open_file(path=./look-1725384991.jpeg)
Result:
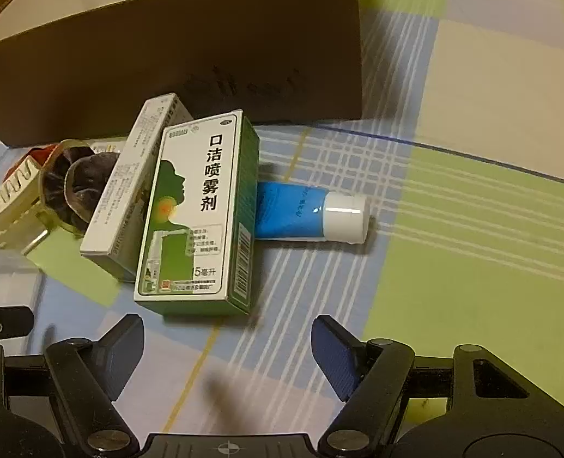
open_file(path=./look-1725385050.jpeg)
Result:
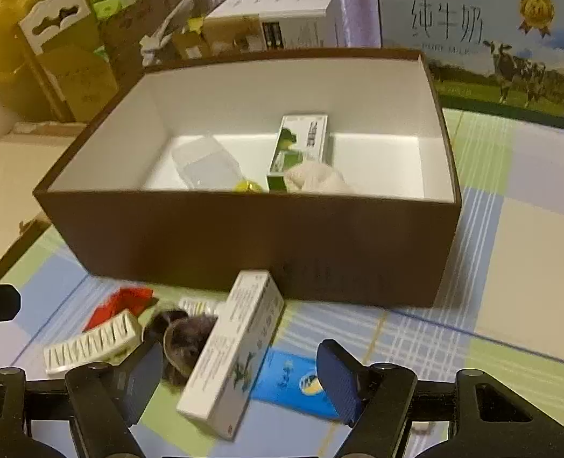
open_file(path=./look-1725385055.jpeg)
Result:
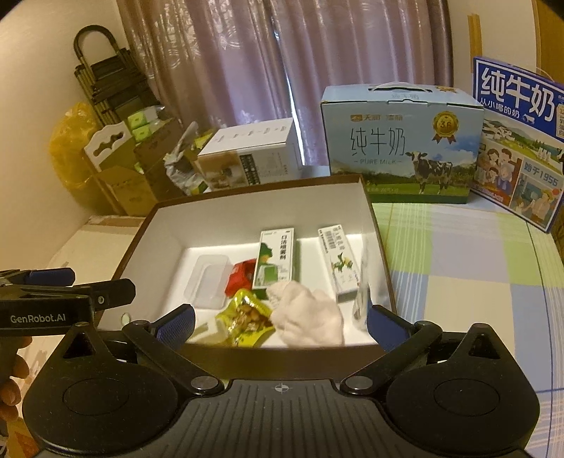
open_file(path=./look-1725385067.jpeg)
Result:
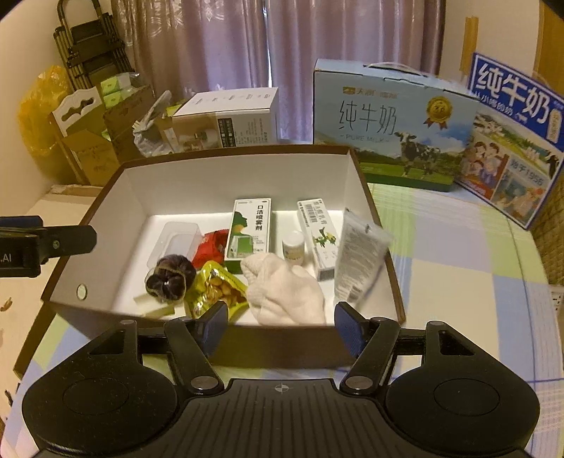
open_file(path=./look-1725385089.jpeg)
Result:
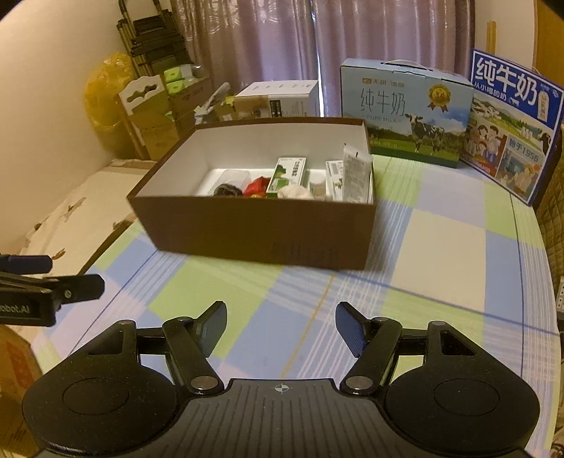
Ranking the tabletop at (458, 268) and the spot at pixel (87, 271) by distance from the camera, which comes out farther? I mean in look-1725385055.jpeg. the spot at pixel (87, 271)
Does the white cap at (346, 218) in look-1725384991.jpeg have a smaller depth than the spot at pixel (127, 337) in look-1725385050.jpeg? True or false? true
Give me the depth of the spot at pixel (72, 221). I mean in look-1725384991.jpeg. approx. 0.257 metres
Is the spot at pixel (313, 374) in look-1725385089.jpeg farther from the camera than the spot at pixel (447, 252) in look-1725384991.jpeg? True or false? true
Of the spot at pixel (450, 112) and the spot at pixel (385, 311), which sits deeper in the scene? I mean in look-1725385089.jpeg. the spot at pixel (450, 112)
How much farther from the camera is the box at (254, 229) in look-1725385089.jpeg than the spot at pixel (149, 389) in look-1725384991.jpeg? 0.124 metres
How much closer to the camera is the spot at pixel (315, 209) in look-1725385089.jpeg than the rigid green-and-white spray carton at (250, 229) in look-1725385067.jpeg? 0.067 metres
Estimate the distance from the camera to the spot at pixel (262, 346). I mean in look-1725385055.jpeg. approx. 0.327 metres
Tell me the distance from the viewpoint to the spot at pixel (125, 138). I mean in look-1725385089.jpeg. approx. 1.300 metres
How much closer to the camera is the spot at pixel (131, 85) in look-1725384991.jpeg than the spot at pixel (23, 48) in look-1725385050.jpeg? 0.854 metres
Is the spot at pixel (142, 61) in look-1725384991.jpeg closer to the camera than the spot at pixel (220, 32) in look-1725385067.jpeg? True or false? true
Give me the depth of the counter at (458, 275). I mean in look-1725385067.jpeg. approx. 0.320 metres
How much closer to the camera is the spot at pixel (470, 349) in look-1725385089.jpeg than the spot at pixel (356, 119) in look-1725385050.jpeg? 0.412 metres
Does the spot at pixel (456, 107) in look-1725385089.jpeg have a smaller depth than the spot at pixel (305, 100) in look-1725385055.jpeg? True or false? true
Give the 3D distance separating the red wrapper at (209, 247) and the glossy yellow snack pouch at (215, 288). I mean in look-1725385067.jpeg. approx. 0.064 metres
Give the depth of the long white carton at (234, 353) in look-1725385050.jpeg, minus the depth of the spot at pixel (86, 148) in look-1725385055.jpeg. -0.751 metres
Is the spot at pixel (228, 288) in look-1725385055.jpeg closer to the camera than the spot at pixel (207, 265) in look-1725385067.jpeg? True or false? false
